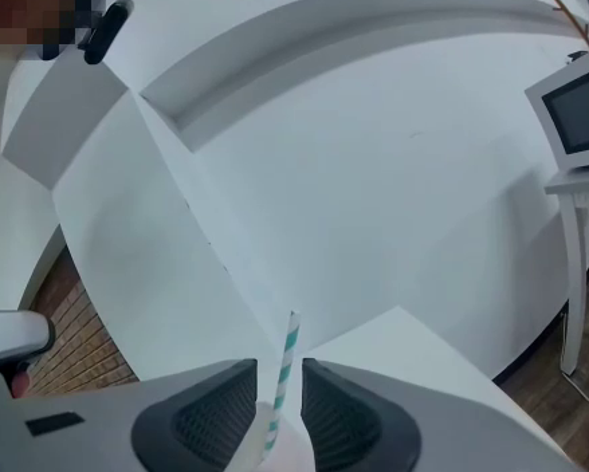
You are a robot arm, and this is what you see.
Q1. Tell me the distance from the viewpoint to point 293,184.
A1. 56 cm.

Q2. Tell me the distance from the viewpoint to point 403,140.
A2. 54 cm.

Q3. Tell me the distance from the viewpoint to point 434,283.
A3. 54 cm.

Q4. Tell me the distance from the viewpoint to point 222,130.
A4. 57 cm.

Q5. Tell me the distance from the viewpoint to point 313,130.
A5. 55 cm.

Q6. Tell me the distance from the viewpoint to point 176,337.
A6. 38 cm.

